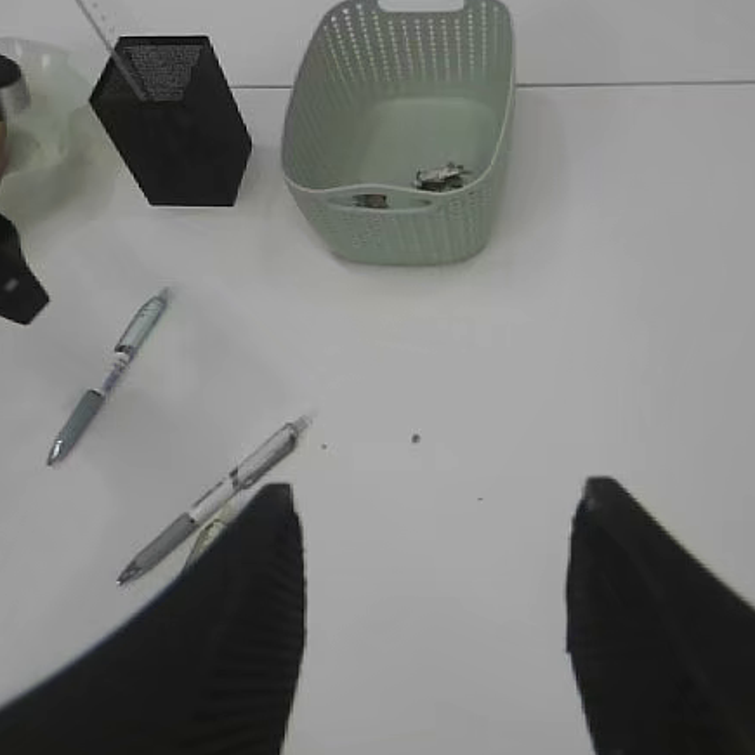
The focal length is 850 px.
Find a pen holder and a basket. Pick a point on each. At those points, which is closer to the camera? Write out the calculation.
Pen holder: pixel (164, 103), depth: about 59.7 cm
Basket: pixel (403, 94), depth: about 72.4 cm
Compare the depths: 59.7 < 72.4
Closer: pen holder
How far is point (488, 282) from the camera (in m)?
0.613
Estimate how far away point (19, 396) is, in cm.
60.7
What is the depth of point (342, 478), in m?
0.541
